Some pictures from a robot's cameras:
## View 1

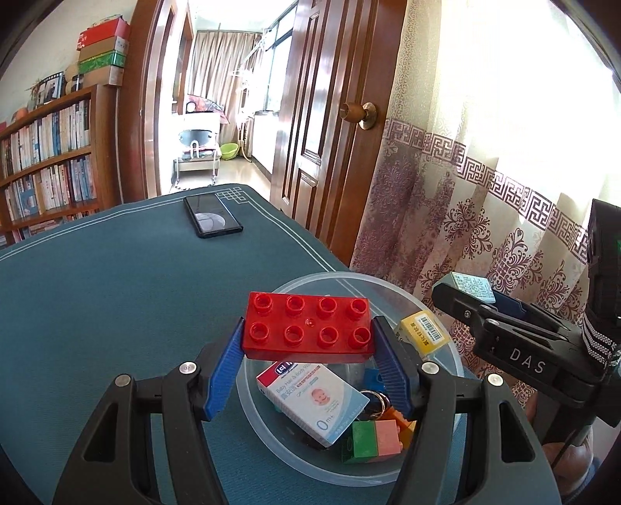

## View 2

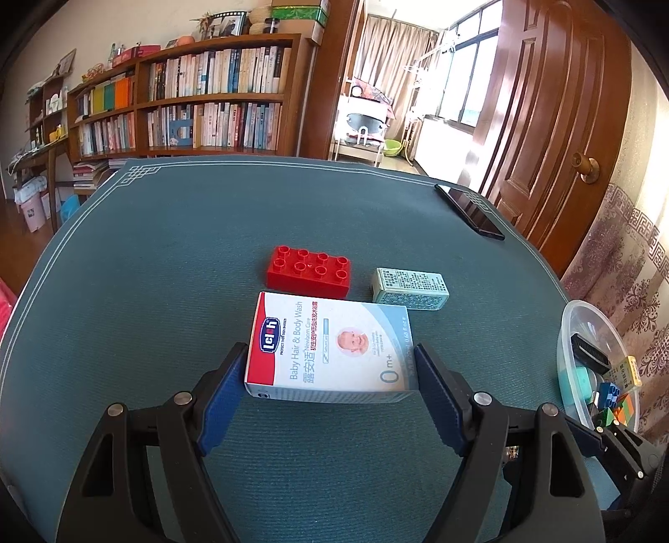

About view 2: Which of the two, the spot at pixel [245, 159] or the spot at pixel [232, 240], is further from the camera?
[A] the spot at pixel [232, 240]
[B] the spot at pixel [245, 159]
[B] the spot at pixel [245, 159]
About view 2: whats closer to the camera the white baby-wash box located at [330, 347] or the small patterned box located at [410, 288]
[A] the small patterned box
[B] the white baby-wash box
[B] the white baby-wash box
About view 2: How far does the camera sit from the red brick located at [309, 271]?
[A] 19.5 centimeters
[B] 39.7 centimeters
[A] 19.5 centimeters
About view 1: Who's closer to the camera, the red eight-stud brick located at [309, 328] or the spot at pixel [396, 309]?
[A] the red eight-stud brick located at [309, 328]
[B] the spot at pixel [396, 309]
[A] the red eight-stud brick located at [309, 328]
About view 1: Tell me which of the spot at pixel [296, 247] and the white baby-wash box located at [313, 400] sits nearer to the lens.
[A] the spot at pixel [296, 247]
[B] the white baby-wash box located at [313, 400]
[B] the white baby-wash box located at [313, 400]
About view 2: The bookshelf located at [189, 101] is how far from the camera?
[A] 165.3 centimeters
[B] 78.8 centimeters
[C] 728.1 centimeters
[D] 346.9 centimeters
[B] 78.8 centimeters
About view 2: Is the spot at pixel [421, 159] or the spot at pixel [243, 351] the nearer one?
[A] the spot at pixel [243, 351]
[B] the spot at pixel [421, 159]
[A] the spot at pixel [243, 351]
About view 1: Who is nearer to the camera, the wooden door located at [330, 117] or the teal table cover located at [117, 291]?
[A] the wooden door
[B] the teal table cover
[B] the teal table cover
